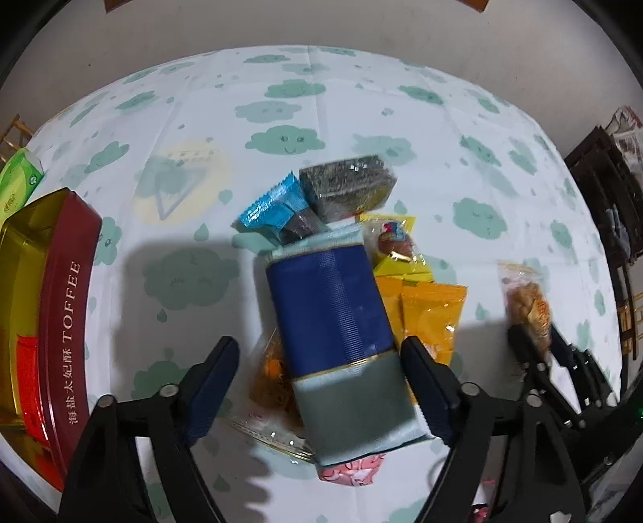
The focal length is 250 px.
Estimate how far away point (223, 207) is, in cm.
16.8
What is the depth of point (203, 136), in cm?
19.1
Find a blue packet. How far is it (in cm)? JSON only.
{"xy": [337, 321], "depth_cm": 11.4}
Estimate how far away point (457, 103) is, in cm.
27.3
